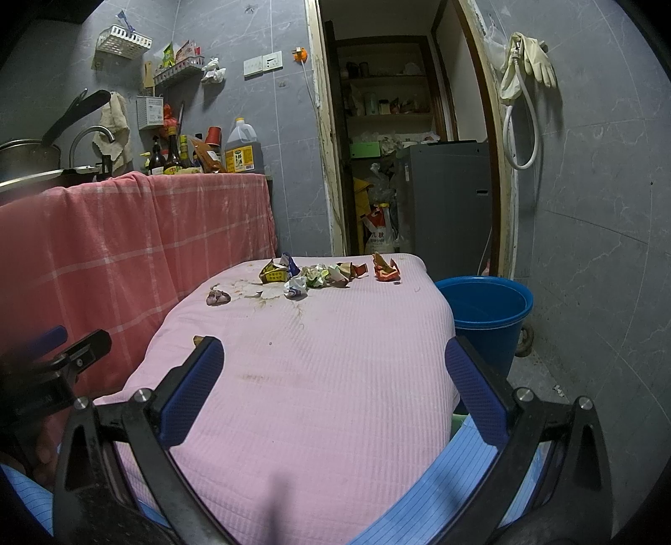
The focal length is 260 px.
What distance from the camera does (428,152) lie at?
114.3 cm

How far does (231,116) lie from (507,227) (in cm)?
122.9

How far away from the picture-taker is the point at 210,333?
31.6cm

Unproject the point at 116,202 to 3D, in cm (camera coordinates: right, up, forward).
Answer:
(-33.7, 10.1, 29.2)

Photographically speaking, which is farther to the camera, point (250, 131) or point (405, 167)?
point (405, 167)

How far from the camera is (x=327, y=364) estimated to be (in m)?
0.243

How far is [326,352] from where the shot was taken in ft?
0.852

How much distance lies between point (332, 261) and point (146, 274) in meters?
0.395

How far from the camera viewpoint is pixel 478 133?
1267 millimetres

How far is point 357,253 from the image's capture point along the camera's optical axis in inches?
73.35

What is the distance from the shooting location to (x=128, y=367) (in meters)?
0.300

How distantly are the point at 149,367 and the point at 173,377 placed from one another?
257mm

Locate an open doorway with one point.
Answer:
(403, 147)

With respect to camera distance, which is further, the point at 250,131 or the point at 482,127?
the point at 482,127

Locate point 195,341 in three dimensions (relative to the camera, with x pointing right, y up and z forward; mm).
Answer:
(-179, -99, 296)

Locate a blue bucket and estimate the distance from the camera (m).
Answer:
(487, 315), 0.592 m

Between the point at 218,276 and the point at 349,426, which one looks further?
the point at 218,276

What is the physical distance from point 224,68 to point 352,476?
1.300m

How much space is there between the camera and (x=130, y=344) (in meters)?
0.313
